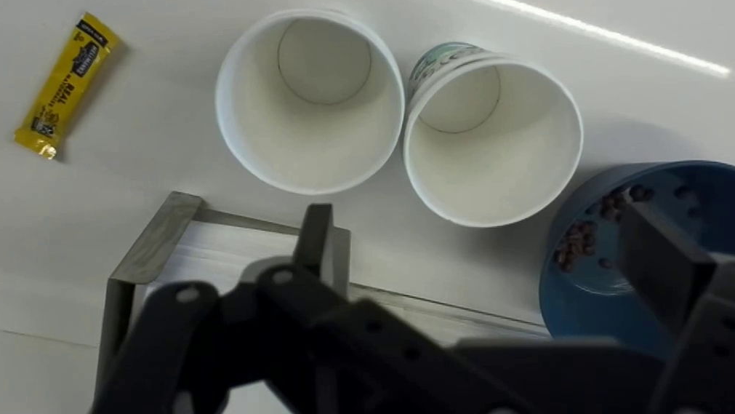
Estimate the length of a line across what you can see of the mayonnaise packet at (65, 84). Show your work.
Physical size ≈ 2.5 cm
Endpoints: (49, 76), (83, 95)
Size in pixels = √((83 - 49)² + (95 - 76)²) = 39 px
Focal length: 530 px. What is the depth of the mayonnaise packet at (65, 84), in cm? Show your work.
Depth = focal length × physical size / size in pixels = 530 × 2.5 / 39 = 34.0 cm
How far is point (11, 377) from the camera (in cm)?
45.4
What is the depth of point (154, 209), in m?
0.403
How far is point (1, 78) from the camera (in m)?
0.361
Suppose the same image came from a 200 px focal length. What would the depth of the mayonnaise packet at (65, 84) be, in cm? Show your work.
Depth = focal length × physical size / size in pixels = 200 × 2.5 / 39 = 12.8 cm
